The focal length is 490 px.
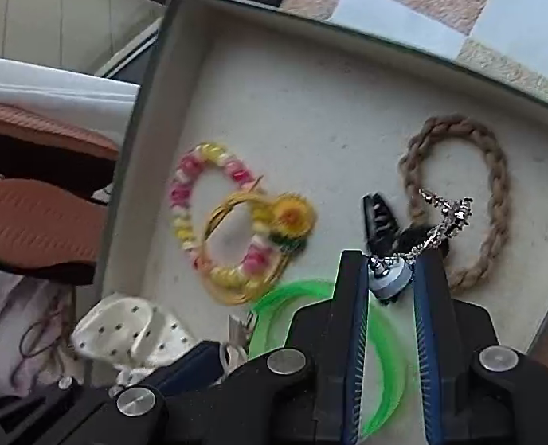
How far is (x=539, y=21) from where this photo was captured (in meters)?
0.151

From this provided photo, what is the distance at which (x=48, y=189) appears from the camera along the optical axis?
0.496 meters

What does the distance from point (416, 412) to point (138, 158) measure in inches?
7.25

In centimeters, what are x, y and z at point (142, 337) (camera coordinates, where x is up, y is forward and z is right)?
(-6.1, 24.7, -7.0)

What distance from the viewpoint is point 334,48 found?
203mm

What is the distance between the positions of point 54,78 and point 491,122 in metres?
0.700

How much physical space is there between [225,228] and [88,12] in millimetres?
3653

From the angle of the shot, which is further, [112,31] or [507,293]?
[112,31]

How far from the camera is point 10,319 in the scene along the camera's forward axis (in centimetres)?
56.3

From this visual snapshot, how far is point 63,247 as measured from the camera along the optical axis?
19.56 inches

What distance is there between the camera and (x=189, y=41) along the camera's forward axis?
24.1 centimetres

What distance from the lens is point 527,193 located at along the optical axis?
157mm

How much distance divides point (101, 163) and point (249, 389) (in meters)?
0.595

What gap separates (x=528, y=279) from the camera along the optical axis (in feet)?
0.523

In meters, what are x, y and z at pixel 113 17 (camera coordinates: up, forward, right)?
(1.401, 3.204, -1.227)

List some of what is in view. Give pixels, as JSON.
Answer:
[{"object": "silver chain pendant", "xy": [436, 218]}]

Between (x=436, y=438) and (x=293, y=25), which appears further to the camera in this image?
(x=293, y=25)

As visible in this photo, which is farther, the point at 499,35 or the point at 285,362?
the point at 499,35
